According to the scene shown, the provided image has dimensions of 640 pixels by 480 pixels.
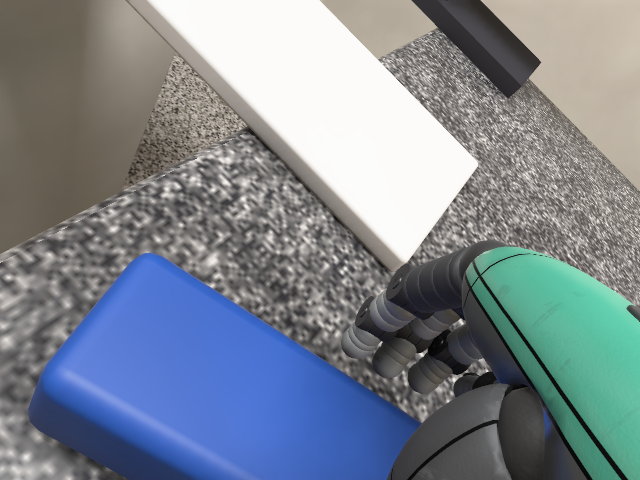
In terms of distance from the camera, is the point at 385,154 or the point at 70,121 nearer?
the point at 385,154

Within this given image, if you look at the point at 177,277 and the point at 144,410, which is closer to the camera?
the point at 144,410

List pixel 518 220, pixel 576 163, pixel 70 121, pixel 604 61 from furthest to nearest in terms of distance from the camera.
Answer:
pixel 604 61 > pixel 70 121 > pixel 576 163 > pixel 518 220

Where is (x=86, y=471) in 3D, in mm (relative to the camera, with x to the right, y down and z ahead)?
(-82, 81, 173)

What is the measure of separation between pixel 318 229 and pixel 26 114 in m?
0.579

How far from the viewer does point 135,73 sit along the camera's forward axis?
801 millimetres

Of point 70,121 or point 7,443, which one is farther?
point 70,121

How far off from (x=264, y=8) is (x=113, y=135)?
646mm

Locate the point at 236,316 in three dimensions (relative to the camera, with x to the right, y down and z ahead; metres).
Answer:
(-0.030, 0.028, 0.177)

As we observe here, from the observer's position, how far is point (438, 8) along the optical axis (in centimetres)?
55.5

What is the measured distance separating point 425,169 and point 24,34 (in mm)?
500

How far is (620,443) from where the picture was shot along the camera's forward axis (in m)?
0.071

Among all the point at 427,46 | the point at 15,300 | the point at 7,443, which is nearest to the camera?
the point at 7,443

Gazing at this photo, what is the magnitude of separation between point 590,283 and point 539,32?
7.000ft

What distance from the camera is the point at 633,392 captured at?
7.6 centimetres

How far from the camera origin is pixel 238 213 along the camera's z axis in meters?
0.269

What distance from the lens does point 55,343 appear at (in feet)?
0.619

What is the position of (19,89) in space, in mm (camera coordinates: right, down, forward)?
(-384, -192, 629)

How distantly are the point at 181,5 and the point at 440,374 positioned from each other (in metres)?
0.265

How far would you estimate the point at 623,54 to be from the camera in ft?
5.945

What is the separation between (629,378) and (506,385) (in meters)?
0.024

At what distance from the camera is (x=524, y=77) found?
1.870ft

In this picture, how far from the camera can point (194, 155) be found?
0.282m
